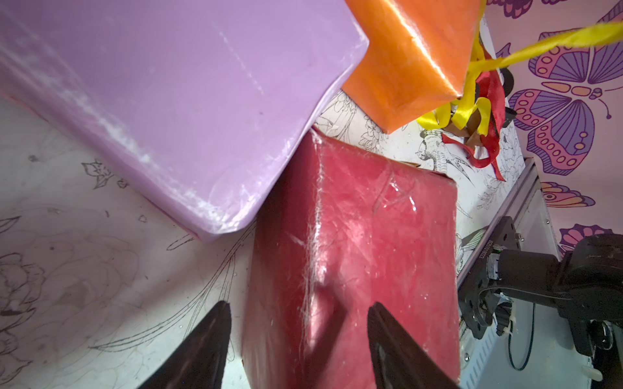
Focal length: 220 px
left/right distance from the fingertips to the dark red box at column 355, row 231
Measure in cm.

right: 2.8 cm

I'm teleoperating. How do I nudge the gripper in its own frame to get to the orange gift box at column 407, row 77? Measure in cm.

right: 8.5 cm, up: 8.5 cm, forward: 13.0 cm

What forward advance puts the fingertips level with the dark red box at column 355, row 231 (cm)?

2.7 cm

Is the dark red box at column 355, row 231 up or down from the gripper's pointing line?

up

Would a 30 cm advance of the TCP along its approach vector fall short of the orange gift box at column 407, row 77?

no

